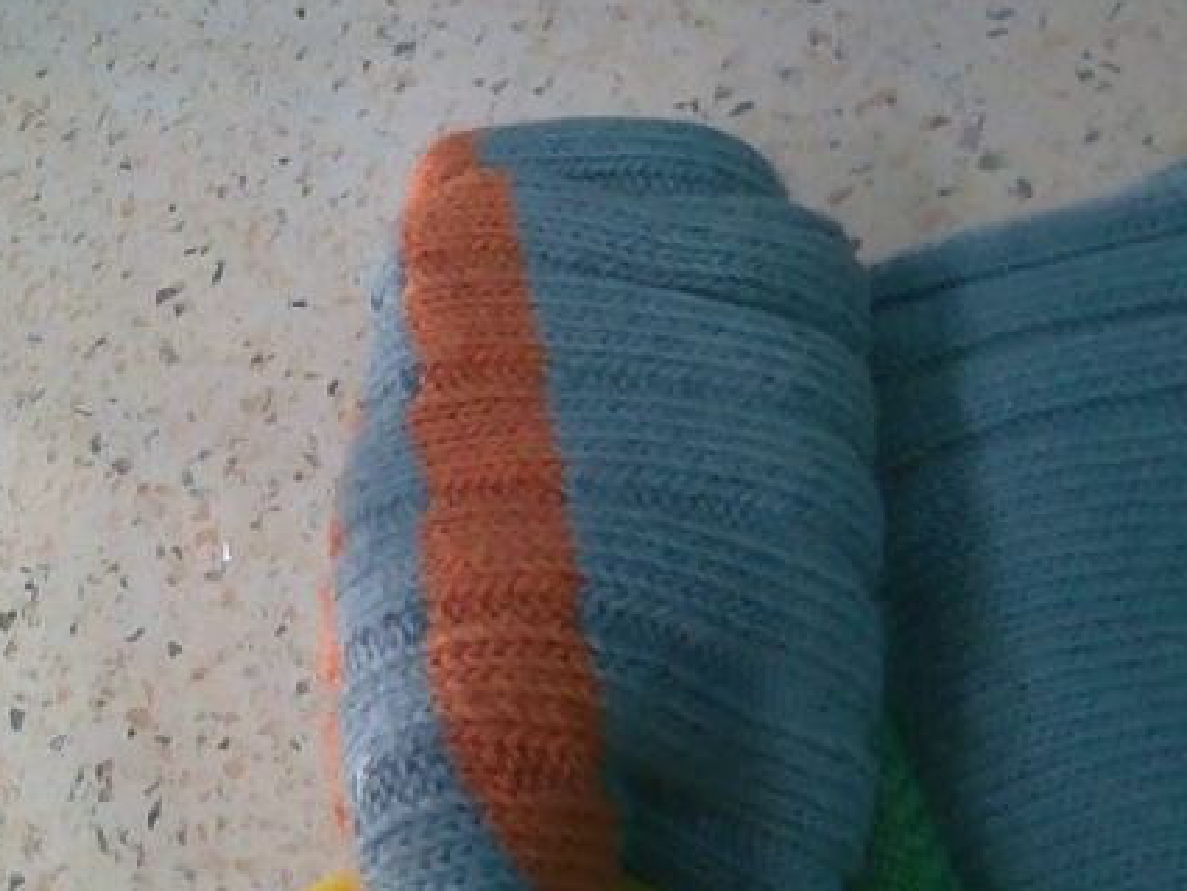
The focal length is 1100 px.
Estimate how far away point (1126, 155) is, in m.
0.115
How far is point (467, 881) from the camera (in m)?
0.065
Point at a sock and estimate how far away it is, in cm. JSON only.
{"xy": [604, 649], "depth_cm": 7.3}
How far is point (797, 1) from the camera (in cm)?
14.0
